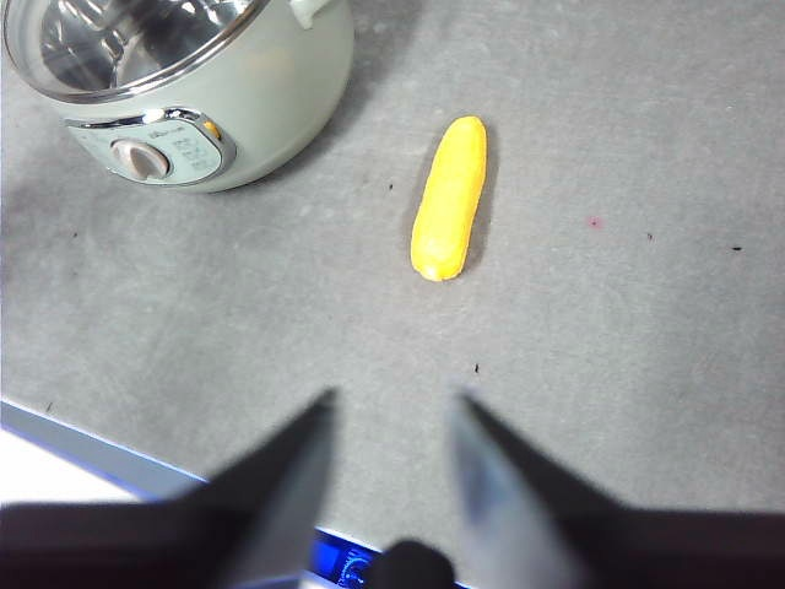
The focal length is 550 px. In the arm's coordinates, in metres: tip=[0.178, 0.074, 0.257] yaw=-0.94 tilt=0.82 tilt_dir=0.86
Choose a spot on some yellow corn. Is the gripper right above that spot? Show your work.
Yellow corn: at (456, 178)
Where the gripper would land: (494, 501)
Error right in the picture: about -0.012 m
Error up in the picture: about 0.216 m
Picture right, in the arm's axes = (cos(yaw), sin(yaw)) = (cos(-0.94), sin(-0.94)) = (0.590, -0.808)
Picture up, in the arm's axes = (-sin(yaw), cos(yaw)) = (0.808, 0.590)
Move = error right * picture right + error up * picture up = -0.012 * (0.590, -0.808) + 0.216 * (0.808, 0.590) = (0.167, 0.137) m
Target = tip + move = (0.178, 0.074) + (0.167, 0.137) = (0.345, 0.211) m
Length of the move = sqrt(0.167^2 + 0.137^2) = 0.216 m
Lined up (within 0.02 m)? 0.216 >= 0.02, so no
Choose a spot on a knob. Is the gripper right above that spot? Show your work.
Knob: at (142, 162)
Where the gripper would land: (494, 501)
Error right in the picture: about -0.231 m
Error up in the picture: about 0.223 m
Picture right, in the arm's axes = (cos(yaw), sin(yaw)) = (cos(-0.94), sin(-0.94)) = (0.590, -0.808)
Picture up, in the arm's axes = (-sin(yaw), cos(yaw)) = (0.808, 0.590)
Move = error right * picture right + error up * picture up = -0.231 * (0.590, -0.808) + 0.223 * (0.808, 0.590) = (0.044, 0.318) m
Target = tip + move = (0.178, 0.074) + (0.044, 0.318) = (0.222, 0.392) m
Length of the move = sqrt(0.044^2 + 0.318^2) = 0.321 m
Lined up (within 0.02 m)? 0.321 >= 0.02, so no
